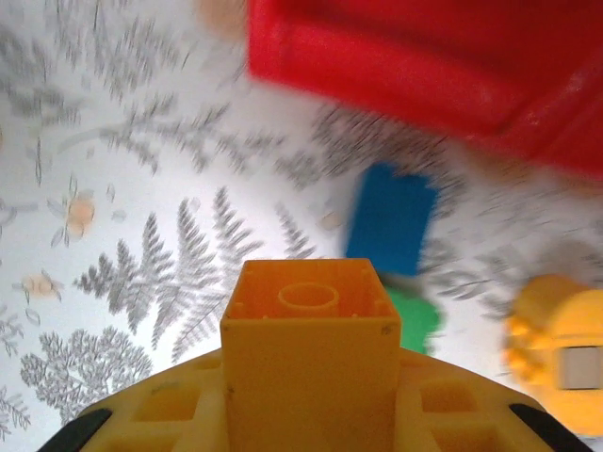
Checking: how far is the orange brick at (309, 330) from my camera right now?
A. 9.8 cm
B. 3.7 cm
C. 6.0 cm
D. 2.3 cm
C.
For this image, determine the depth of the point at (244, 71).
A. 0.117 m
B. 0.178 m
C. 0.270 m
B.
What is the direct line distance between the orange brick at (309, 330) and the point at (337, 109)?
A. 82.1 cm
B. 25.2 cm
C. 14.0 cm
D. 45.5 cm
C.
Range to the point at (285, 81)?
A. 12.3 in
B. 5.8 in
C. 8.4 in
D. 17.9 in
B.
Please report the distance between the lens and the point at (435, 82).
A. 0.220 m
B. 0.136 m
B.
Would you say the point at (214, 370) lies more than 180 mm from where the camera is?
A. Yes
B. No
B.
